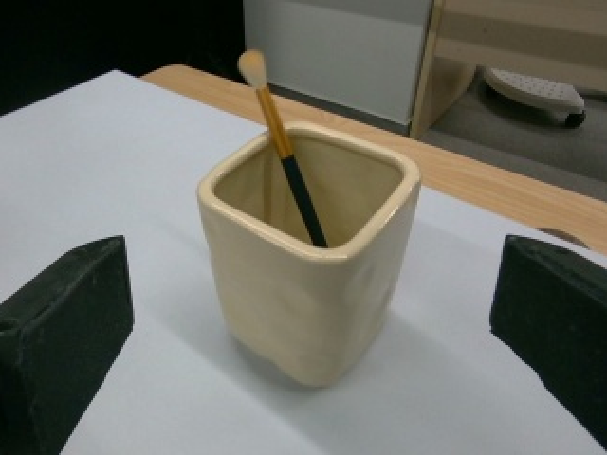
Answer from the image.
> What's the depth of the spot at pixel (437, 431) in this frame? Measure in centimetres. Round it.
21 centimetres
> Would the spot at pixel (260, 29) be more than 300 centimetres from the camera in this shot? Yes or no?
No
> Which one is less deep in the scene, the spot at pixel (539, 400) or the spot at pixel (516, 101)?
The spot at pixel (539, 400)
> Hey, which is nearer the camera, the spot at pixel (520, 110) or the spot at pixel (454, 361)?
The spot at pixel (454, 361)
> Give me the depth of the spot at pixel (456, 266). Measure in centimetres. Round it.
29 centimetres
> What's the as-the-crow-flies distance from the spot at pixel (437, 431) to the spot at pixel (539, 400)? Measure in centimetres. Round it.
6 centimetres
> What's the length of the vector from the spot at pixel (520, 110) to the spot at pixel (454, 361)? Measure in centimetres. Round it.
176 centimetres
